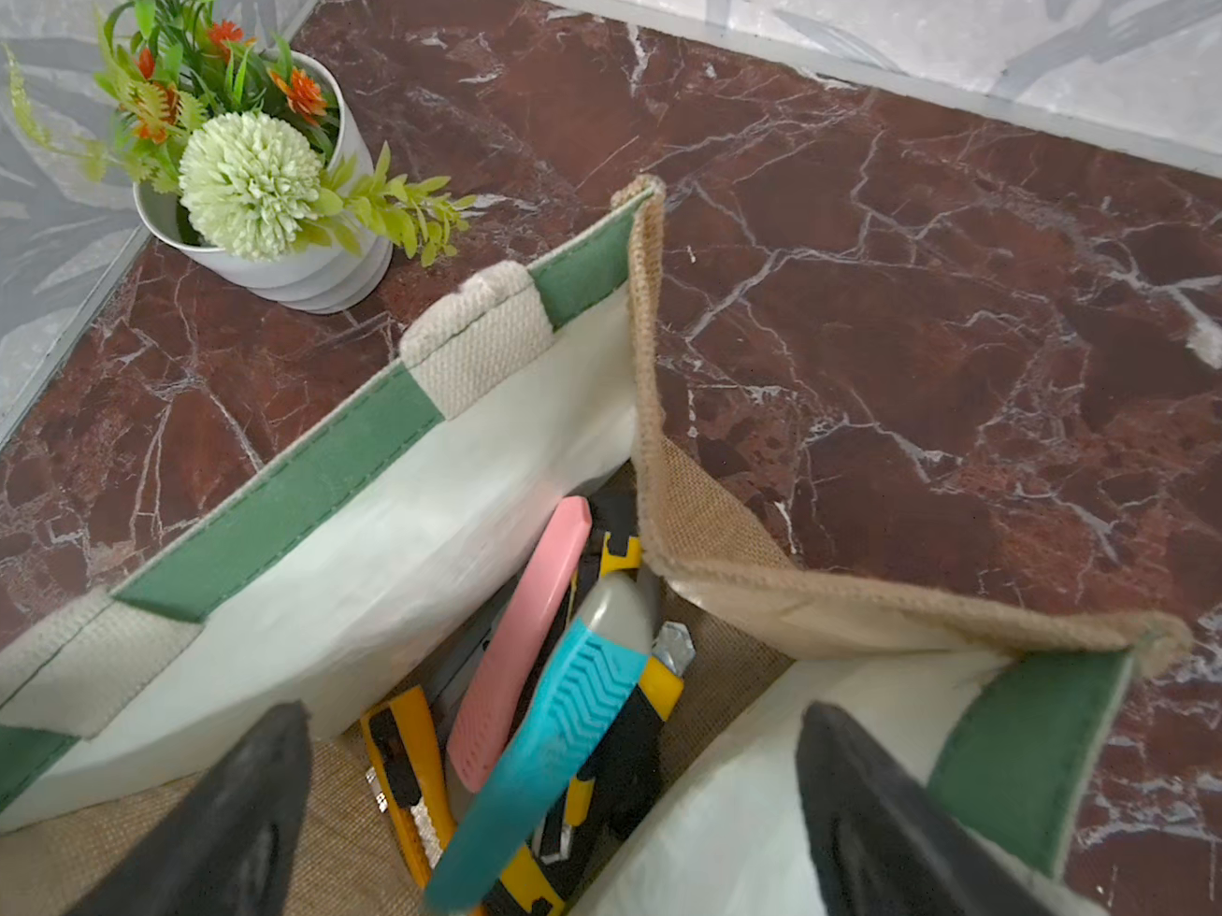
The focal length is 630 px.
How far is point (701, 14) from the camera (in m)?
0.48
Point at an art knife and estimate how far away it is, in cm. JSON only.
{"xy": [547, 740], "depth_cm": 23.2}
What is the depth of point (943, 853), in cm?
6.5
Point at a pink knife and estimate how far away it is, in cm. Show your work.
Location: (518, 641)
Endpoints: (459, 781), (582, 498)
Size in the image = √((582 − 459)² + (781 − 498)²) = 309 px
Physical size ≈ 14.5 cm
Distance from the camera = focal length × physical size ÷ size in the image = 630 × 14.5 ÷ 309 = 29.6 cm
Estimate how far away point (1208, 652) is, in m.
0.30
